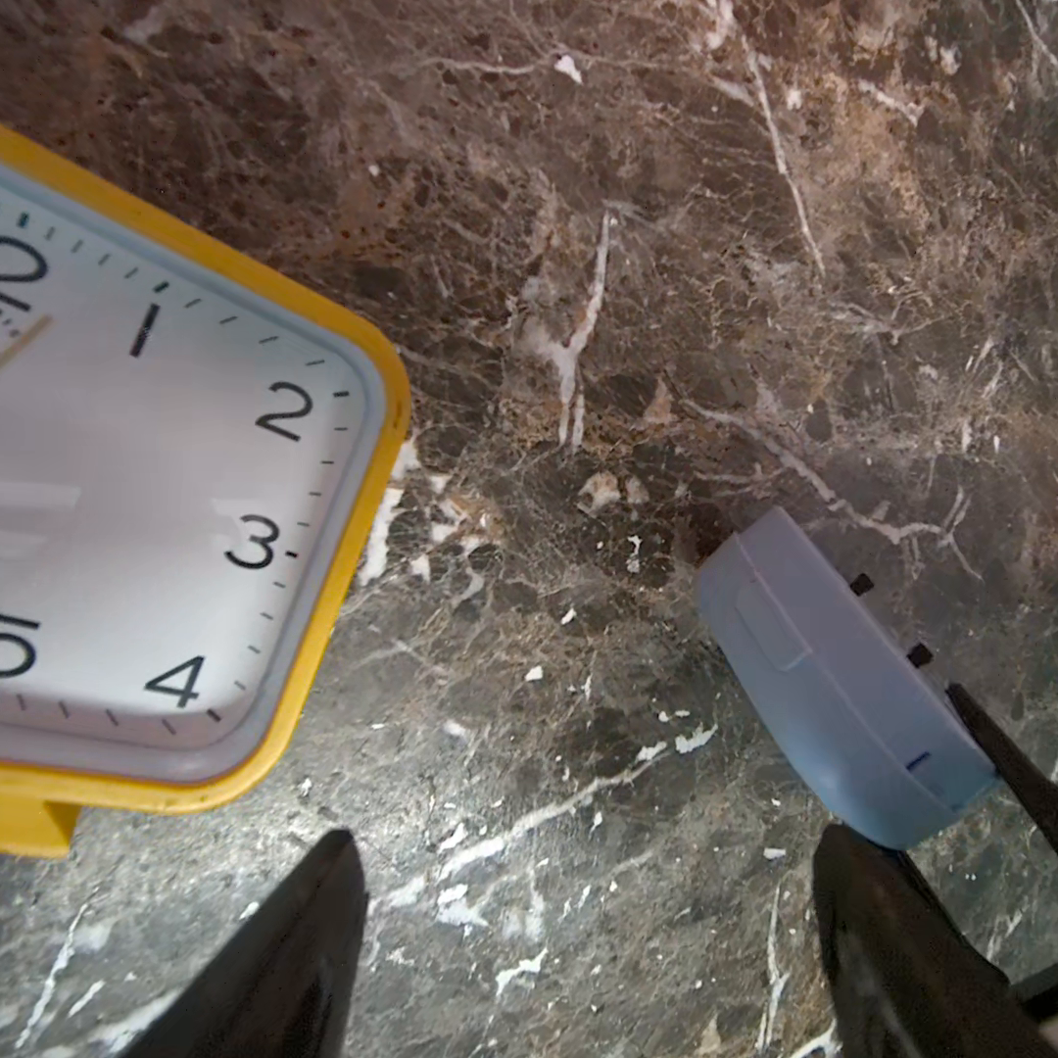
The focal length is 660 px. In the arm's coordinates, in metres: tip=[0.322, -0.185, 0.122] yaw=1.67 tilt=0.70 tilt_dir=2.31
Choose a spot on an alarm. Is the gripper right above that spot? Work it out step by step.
Alarm: at (27, 442)
Spot straight below the gripper: (369, 658)
Gap right in the image ≈ -0.068 m
Gap up in the image ≈ 0.056 m
Image right, in the arm's axes = (cos(yaw), sin(yaw)) = (cos(1.67), sin(1.67)) = (-0.099, 0.995)
Image up, in the arm's axes = (-sin(yaw), cos(yaw)) = (-0.995, -0.099)
Move = gap right × image right + gap up × image up = -0.068 × (-0.099, 0.995) + 0.056 × (-0.995, -0.099) = (-0.049, -0.073) m
Target = tip + move = (0.322, -0.185) + (-0.049, -0.073) = (0.273, -0.258) m
Distance to move = √((-0.049)² + (-0.073)²) = 0.088 m
Lined up (within 0.02 m)? 0.088 ≥ 0.02, so no
